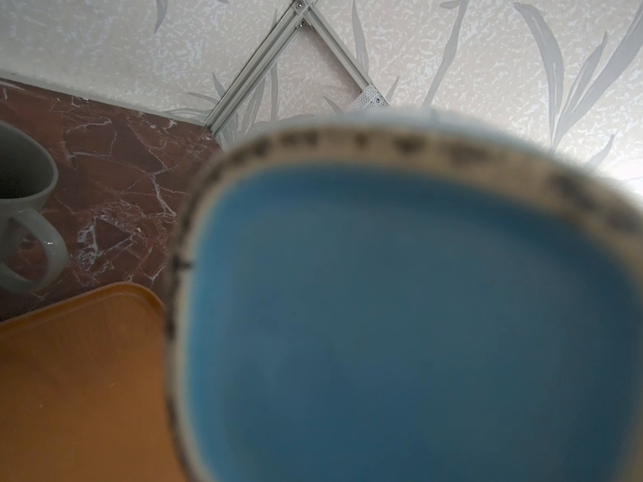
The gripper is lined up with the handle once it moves 22 centimetres left and 2 centimetres up.
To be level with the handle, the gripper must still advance 12 centimetres.
